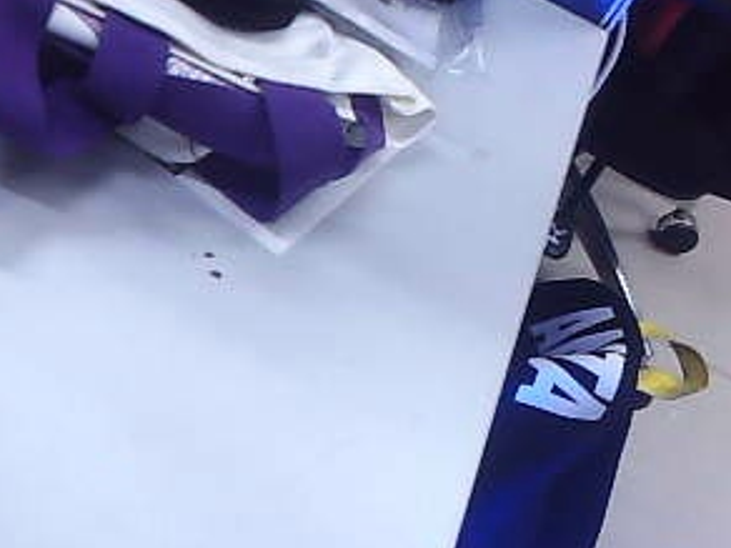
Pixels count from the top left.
Query: Kindly provide the distance between pixel x=201, y=263 and pixel x=567, y=51.
1) 20.2 cm
2) 34.5 cm
Result: 2
Query: What depth does the camera see pixel x=53, y=361 at?
1) 97.4 cm
2) 206.1 cm
3) 46.1 cm
4) 21.8 cm
Result: 3
Query: What depth does the camera see pixel x=504, y=83 at?
1) 71.6 cm
2) 42.4 cm
Result: 1
Query: Camera distance of pixel x=567, y=51?
1) 127.9 cm
2) 76.7 cm
Result: 2
Query: Which is the far one, the white table at pixel x=38, y=534 or pixel x=549, y=466?
1) pixel x=549, y=466
2) the white table at pixel x=38, y=534
Result: 1
